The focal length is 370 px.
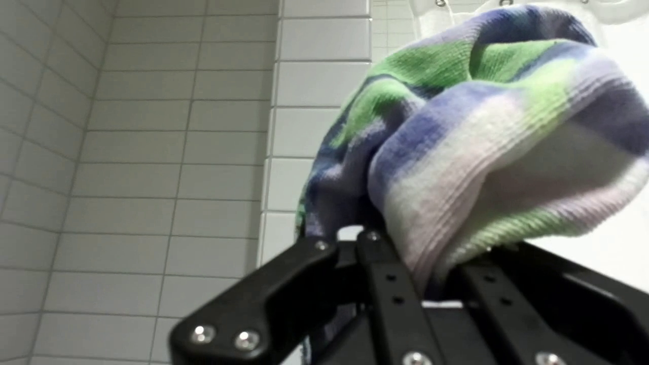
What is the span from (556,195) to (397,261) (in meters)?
0.049

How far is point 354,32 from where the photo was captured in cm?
54.3

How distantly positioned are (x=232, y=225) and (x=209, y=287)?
0.397ft

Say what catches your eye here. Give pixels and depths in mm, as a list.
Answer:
- striped towel [456, 132]: 103 mm

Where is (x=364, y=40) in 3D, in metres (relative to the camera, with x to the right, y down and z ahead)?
(0.057, -0.205, 0.538)

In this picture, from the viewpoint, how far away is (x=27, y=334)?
65.5 cm

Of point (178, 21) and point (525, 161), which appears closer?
point (525, 161)

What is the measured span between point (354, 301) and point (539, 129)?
0.077m

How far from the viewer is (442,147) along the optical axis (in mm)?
105

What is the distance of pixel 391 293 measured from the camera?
0.091 meters

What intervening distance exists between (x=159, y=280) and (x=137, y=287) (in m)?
0.044

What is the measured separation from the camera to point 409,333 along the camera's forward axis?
0.075 meters

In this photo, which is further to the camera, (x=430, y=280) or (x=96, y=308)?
(x=96, y=308)

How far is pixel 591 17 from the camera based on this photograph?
58.4cm

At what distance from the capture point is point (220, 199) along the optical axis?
2.425 ft

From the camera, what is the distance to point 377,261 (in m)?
0.106

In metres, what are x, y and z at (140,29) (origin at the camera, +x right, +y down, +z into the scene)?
(-0.432, -0.358, 0.870)

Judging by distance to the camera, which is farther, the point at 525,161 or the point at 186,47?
the point at 186,47
